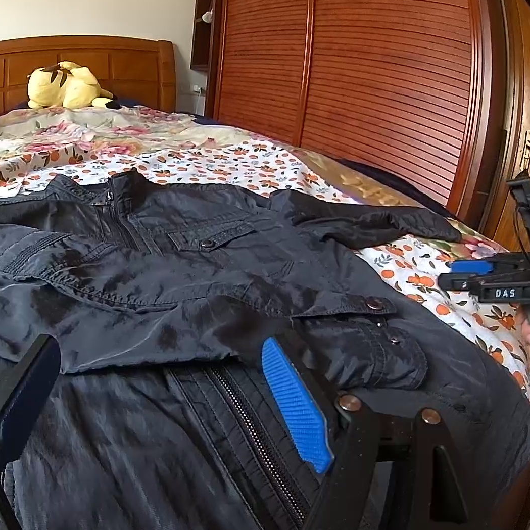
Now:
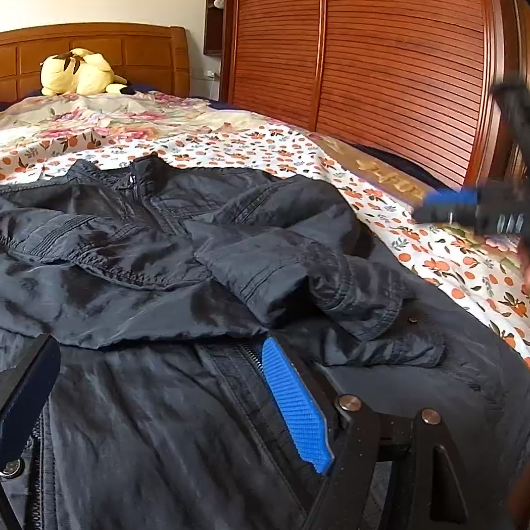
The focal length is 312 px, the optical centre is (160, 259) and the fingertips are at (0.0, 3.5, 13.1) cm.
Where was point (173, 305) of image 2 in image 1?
[143, 328]
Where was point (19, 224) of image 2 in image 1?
out of view
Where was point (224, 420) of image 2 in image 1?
[187, 448]
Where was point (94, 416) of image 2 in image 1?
[54, 440]
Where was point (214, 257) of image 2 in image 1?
[189, 278]
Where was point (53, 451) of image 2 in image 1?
[13, 475]
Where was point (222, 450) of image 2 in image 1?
[184, 478]
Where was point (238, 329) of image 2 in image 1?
[207, 353]
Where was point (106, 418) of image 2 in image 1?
[66, 443]
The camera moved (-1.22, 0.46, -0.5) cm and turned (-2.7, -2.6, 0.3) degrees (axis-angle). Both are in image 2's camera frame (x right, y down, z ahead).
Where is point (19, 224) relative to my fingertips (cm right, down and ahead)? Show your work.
Match in image 1: out of view, so can't triangulate
Estimated depth ≈ 30.9 cm
Right of the camera ≈ -15.1 cm
Down from the camera ≈ -3.7 cm
From the fingertips = (right, down, depth) - fingertips = (-15.1, -3.7, 30.9) - (0.0, 3.5, 13.1) = (-15.1, -7.2, 17.8) cm
Is that point where the fingertips would close? no
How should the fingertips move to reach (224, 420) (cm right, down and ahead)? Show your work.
Match in image 1: (187, 448)
Lens distortion: too large to triangulate
Estimated depth ≈ 13.9 cm
Right of the camera ≈ 3.2 cm
Down from the camera ≈ 8.1 cm
From the fingertips = (right, down, depth) - fingertips = (3.2, 8.1, 13.9) - (0.0, 3.5, 13.1) = (3.2, 4.6, 0.8) cm
Is that point where the fingertips would close? no
